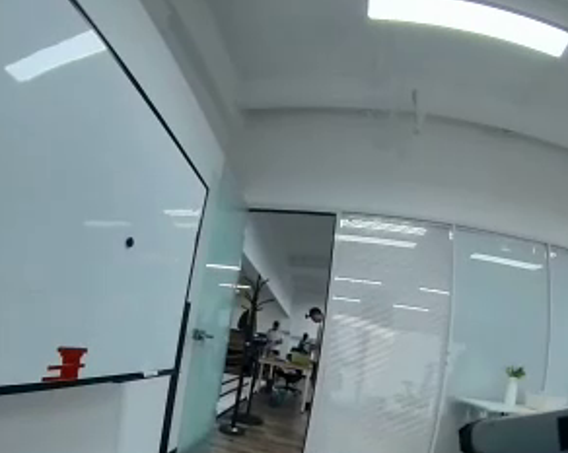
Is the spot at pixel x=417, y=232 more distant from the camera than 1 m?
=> Yes.
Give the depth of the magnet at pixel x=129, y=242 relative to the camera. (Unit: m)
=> 0.835 m.
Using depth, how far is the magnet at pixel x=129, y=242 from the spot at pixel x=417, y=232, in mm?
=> 2606 mm.
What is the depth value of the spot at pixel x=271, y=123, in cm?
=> 338.4 cm.
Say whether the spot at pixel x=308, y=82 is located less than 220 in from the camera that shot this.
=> Yes.
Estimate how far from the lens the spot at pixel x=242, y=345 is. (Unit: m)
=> 2.907 m.
